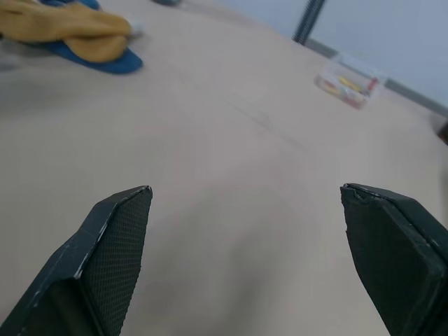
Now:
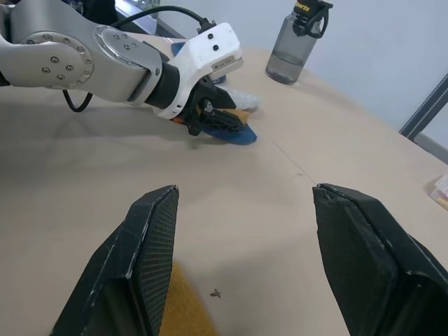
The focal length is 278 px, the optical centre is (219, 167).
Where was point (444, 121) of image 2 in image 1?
[325, 21]
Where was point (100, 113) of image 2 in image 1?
out of view
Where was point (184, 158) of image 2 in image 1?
[60, 94]
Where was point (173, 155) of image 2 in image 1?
[45, 93]
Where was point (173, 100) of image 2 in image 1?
moved
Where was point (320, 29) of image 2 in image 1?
out of view
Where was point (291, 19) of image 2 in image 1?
out of view
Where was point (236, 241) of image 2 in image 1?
[135, 160]
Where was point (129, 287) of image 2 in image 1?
on the gripper
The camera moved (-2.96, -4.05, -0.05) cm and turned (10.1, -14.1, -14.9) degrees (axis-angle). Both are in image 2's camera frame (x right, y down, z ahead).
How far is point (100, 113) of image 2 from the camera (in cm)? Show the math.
Same point in image 1: out of view, so can't triangulate
Estimated depth ≈ 33.0 cm
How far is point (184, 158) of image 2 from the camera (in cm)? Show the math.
Same point in image 1: (60, 94)
Lens distortion: small
Corrected for the turn = (60, 94) rotated by (-10.1, 14.1, 14.9) degrees = (159, 123)
Parallax in y = 123 - 158 = -35 px
Pixels from centre = 123 - 167 = -44 px
Depth = (focal length · move down - pixels from centre · move ahead) / parallax = (278 · (-4.05) - (-44) · (-0.05)) / (-35) = (-1125.9 - 2.2) / (-35) = -1128.1 / (-35) = 32.2 cm
